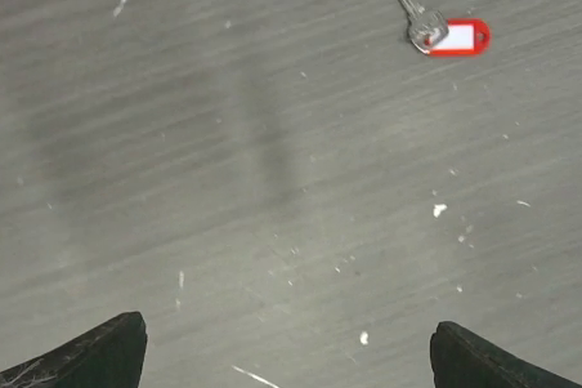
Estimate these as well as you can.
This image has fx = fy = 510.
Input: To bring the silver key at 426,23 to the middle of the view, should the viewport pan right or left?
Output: right
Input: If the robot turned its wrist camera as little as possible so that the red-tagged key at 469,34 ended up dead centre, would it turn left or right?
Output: right
